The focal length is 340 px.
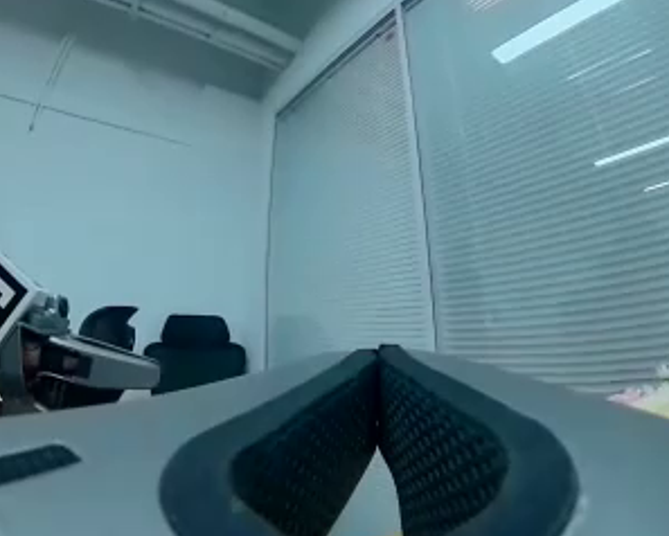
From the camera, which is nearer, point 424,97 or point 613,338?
point 613,338

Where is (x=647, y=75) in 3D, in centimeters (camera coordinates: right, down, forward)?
(67.6, -37.8, 47.1)

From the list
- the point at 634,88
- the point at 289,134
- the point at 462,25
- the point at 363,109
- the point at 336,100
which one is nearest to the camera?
the point at 634,88

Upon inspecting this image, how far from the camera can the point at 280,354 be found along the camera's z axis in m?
1.72

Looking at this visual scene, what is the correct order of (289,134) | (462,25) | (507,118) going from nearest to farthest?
(507,118) < (462,25) < (289,134)

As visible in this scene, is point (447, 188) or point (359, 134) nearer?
point (447, 188)

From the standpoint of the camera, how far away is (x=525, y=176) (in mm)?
747

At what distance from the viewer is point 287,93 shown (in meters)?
1.86

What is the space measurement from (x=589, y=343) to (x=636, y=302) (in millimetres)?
134

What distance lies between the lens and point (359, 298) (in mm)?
1261

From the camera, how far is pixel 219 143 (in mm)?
2003

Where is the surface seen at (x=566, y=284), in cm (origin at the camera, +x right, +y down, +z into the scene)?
(51.2, 6.0, 67.2)

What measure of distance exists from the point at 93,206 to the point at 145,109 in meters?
0.65

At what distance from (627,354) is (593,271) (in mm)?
189

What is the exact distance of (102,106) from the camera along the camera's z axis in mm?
1638

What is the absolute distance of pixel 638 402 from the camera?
0.21 m

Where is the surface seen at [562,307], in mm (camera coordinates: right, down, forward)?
(504, 111, 683)

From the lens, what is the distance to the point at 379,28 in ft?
4.03

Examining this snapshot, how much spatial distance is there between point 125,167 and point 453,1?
1.83m

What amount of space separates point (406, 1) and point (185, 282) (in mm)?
1771

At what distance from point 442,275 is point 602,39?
30.20 inches

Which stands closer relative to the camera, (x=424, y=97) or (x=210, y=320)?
(x=424, y=97)

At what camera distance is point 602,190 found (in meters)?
0.59
